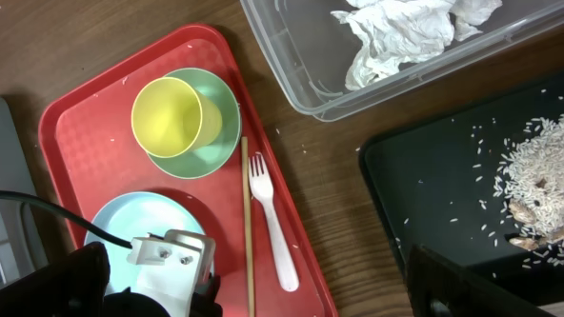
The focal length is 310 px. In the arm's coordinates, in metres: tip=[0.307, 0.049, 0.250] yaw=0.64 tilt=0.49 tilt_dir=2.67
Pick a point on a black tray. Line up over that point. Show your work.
Black tray: pixel (418, 159)
Where the gripper would land: (310, 178)
Offset right in the picture ≈ 0.111 m
Offset up in the picture ≈ 0.023 m
Picture right, in the arm's axes = (cos(yaw), sin(yaw)) = (cos(0.64), sin(0.64)) = (0.802, 0.597)
Picture up, in the arm's axes = (-sin(yaw), cos(yaw)) = (-0.597, 0.802)
Move = offset right × picture right + offset up × picture up = 0.111 × (0.802, 0.597) + 0.023 × (-0.597, 0.802) = (0.075, 0.085) m
Goal = tip + move = (0.307, 0.049) + (0.075, 0.085) = (0.382, 0.134) m
Length of the move = √(0.075² + 0.085²) = 0.113 m
Lined up to begin with (within 0.02 m)? 0.113 ≥ 0.02, so no
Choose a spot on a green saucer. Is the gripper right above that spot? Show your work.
Green saucer: pixel (198, 163)
Where the gripper would land: (310, 178)
Offset right in the picture ≈ -0.120 m
Offset up in the picture ≈ 0.017 m
Picture right, in the arm's axes = (cos(yaw), sin(yaw)) = (cos(0.64), sin(0.64)) = (0.802, 0.597)
Picture up, in the arm's axes = (-sin(yaw), cos(yaw)) = (-0.597, 0.802)
Move = offset right × picture right + offset up × picture up = -0.120 × (0.802, 0.597) + 0.017 × (-0.597, 0.802) = (-0.106, -0.058) m
Goal = tip + move = (0.307, 0.049) + (-0.106, -0.058) = (0.201, -0.009) m
Length of the move = √((-0.106)² + (-0.058)²) = 0.121 m
Lined up (within 0.02 m)? 0.121 ≥ 0.02, so no
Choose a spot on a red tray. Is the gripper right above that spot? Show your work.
Red tray: pixel (101, 168)
Where the gripper would land: (310, 178)
Offset right in the picture ≈ -0.279 m
Offset up in the picture ≈ 0.005 m
Picture right, in the arm's axes = (cos(yaw), sin(yaw)) = (cos(0.64), sin(0.64)) = (0.802, 0.597)
Picture up, in the arm's axes = (-sin(yaw), cos(yaw)) = (-0.597, 0.802)
Move = offset right × picture right + offset up × picture up = -0.279 × (0.802, 0.597) + 0.005 × (-0.597, 0.802) = (-0.227, -0.163) m
Goal = tip + move = (0.307, 0.049) + (-0.227, -0.163) = (0.080, -0.114) m
Length of the move = √((-0.227)² + (-0.163)²) = 0.279 m
Lined up (within 0.02 m)? 0.279 ≥ 0.02, so no
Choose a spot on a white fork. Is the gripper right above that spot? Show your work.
White fork: pixel (262, 188)
Where the gripper would land: (310, 178)
Offset right in the picture ≈ -0.054 m
Offset up in the picture ≈ -0.012 m
Picture right, in the arm's axes = (cos(yaw), sin(yaw)) = (cos(0.64), sin(0.64)) = (0.802, 0.597)
Picture up, in the arm's axes = (-sin(yaw), cos(yaw)) = (-0.597, 0.802)
Move = offset right × picture right + offset up × picture up = -0.054 × (0.802, 0.597) + (-0.012) × (-0.597, 0.802) = (-0.036, -0.042) m
Goal = tip + move = (0.307, 0.049) + (-0.036, -0.042) = (0.271, 0.007) m
Length of the move = √((-0.036)² + (-0.042)²) = 0.055 m
Lined up (within 0.02 m)? 0.055 ≥ 0.02, so no
